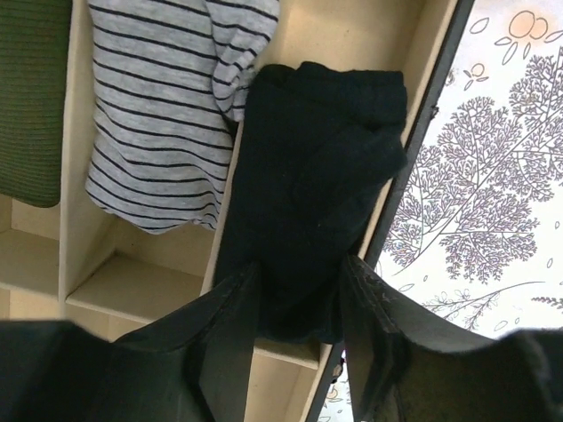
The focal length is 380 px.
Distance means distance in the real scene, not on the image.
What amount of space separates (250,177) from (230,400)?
0.061 m

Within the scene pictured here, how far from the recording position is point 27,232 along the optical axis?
0.206m

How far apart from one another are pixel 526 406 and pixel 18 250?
21.9 centimetres

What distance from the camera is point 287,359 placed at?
16.7 centimetres

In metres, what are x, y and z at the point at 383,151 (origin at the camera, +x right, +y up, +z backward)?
(0.031, 0.018, -0.114)

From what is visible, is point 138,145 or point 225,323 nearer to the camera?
point 225,323

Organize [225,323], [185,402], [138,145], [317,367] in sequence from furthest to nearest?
1. [317,367]
2. [138,145]
3. [225,323]
4. [185,402]

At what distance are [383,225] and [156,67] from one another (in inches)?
3.63

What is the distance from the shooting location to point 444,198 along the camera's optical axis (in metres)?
0.185

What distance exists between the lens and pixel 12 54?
0.425 ft

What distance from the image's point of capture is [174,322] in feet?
0.265

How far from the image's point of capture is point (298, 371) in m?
0.220

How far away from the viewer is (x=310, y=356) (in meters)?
0.169

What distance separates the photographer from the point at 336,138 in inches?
4.43

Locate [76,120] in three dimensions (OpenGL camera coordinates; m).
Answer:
(-0.073, 0.032, -0.141)

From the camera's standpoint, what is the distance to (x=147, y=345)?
0.220 feet

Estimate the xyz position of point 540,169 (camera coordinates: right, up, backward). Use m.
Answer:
(0.125, 0.020, -0.176)

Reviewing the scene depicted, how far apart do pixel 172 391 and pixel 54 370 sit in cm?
2.4

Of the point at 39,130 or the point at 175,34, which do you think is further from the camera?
the point at 39,130

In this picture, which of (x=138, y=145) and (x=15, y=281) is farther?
(x=15, y=281)

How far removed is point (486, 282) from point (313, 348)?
0.102 m

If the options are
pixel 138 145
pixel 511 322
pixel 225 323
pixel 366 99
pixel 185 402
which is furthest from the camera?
pixel 511 322

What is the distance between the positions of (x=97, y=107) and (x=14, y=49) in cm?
2.8
